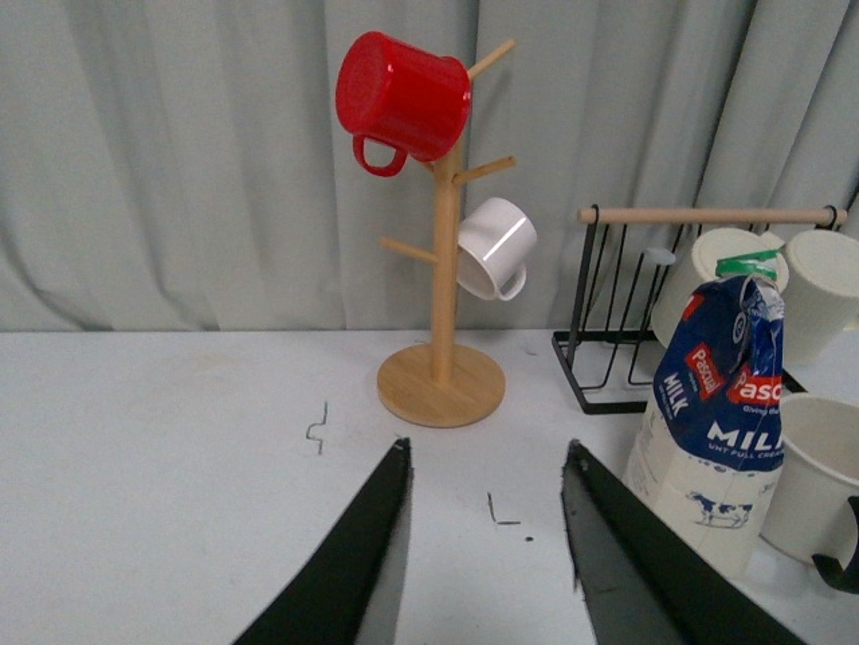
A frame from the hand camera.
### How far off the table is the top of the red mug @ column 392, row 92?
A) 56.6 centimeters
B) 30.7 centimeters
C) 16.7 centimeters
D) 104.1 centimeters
B

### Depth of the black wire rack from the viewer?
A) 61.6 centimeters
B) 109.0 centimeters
A

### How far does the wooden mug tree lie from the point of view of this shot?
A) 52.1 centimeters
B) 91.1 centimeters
A

